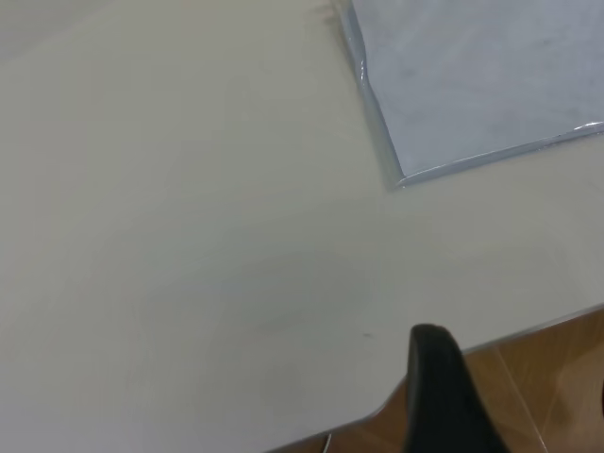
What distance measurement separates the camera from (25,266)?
1.762 ft

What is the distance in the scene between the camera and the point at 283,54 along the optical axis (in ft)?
2.051

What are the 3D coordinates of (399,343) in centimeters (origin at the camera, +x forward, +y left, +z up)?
(47.7, -7.5, -9.0)

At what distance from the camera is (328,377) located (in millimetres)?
469

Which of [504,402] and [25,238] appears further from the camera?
[504,402]

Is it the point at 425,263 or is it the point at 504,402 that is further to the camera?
the point at 504,402

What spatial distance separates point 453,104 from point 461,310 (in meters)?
0.212

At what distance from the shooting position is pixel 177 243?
0.535 metres

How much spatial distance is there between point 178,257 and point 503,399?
1158mm

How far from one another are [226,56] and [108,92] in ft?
0.432

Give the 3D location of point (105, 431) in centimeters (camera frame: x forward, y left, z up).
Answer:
(46.5, 16.2, -15.8)

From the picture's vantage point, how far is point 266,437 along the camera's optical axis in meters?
0.453

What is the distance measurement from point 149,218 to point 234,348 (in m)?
0.155

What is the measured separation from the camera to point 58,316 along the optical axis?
0.513m

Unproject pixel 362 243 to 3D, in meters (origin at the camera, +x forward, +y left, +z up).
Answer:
(0.520, -0.049, -0.009)

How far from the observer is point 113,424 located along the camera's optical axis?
1.531 feet

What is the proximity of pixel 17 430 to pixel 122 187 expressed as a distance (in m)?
0.233

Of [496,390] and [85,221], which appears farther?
[496,390]

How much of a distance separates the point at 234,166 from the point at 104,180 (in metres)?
0.129

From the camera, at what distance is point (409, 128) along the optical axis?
567mm

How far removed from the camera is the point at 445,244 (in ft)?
1.680
